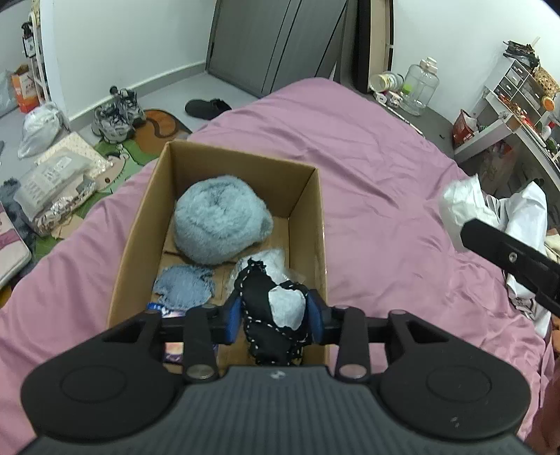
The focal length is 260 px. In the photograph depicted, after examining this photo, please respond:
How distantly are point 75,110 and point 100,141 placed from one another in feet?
0.78

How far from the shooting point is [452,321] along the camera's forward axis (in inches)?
11.48

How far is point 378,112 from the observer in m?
0.55

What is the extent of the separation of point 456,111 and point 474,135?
0.954ft

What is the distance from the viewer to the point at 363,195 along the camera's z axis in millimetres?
384

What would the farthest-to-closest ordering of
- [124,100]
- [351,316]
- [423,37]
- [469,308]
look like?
[124,100], [423,37], [469,308], [351,316]

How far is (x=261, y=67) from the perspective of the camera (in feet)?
3.90

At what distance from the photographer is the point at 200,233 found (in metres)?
0.22

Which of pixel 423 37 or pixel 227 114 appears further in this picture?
pixel 423 37

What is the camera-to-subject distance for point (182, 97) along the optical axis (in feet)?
3.81

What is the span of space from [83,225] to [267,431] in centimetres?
31.1

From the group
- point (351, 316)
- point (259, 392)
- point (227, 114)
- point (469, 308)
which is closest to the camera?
point (259, 392)

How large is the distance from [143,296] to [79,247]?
0.357ft

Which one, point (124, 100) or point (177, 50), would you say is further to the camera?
point (177, 50)

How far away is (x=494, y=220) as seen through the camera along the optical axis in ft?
0.39

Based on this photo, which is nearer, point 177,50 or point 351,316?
point 351,316

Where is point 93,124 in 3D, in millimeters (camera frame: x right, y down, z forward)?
(-809, -483, 863)

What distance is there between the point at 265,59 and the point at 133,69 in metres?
0.68

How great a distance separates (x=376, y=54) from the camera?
0.71 meters

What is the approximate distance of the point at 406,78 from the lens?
71.6 centimetres

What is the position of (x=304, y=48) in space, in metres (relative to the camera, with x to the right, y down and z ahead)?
(0.130, -0.878, 1.009)

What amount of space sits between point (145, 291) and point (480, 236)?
0.26m

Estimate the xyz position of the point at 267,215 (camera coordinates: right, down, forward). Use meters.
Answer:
(-0.010, -0.018, 0.258)
